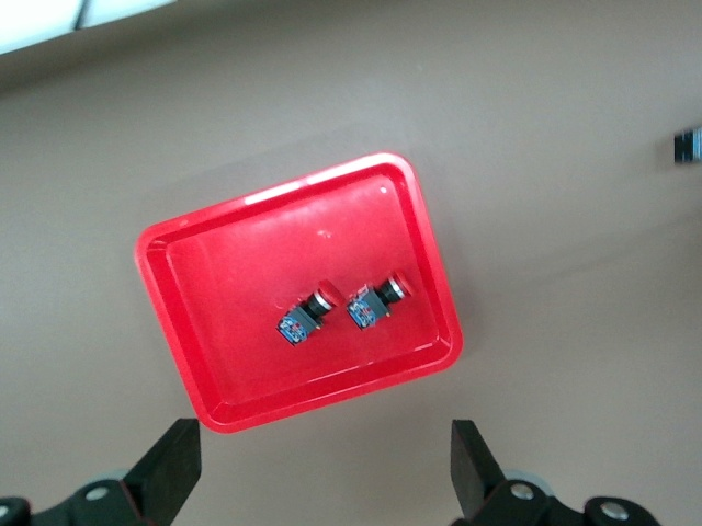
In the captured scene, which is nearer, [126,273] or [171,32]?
[171,32]

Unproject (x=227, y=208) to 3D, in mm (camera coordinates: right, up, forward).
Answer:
(-140, 66, 470)

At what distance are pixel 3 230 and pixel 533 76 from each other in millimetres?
647

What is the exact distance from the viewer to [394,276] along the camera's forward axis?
502 millimetres

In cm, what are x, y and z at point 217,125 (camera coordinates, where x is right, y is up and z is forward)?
(-15.7, 16.4, 48.7)

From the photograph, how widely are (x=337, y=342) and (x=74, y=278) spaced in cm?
32.9

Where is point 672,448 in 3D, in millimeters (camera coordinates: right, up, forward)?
(413, -235, 547)

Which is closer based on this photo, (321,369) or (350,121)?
(350,121)

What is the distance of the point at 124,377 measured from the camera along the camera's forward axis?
529mm

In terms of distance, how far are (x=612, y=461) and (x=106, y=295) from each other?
67.6 cm

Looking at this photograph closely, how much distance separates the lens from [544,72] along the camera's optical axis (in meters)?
0.48

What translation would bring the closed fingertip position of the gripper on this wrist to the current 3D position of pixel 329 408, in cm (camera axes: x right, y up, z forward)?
(-2.1, -11.5, 37.3)

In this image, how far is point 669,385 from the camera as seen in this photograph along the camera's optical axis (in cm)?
53.5

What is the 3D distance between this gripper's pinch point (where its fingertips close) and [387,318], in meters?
0.36

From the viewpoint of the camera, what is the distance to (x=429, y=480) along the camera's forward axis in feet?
1.81

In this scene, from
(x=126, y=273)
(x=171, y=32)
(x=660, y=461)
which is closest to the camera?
(x=171, y=32)

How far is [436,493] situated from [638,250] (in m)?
0.40

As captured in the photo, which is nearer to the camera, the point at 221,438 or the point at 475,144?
the point at 475,144

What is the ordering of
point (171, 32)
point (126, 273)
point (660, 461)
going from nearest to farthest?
point (171, 32) < point (126, 273) < point (660, 461)

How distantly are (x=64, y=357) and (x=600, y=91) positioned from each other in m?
0.72

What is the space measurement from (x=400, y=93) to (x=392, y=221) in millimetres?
146

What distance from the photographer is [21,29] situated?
46.6 cm

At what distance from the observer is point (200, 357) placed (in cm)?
52.1

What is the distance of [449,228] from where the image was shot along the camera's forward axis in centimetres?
50.6

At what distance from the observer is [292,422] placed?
1.770ft

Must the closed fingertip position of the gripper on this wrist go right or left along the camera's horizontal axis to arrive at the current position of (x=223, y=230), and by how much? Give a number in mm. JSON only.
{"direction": "left", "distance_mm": 145}

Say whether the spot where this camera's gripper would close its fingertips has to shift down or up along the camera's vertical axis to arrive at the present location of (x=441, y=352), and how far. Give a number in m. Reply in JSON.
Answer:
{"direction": "down", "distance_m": 0.038}
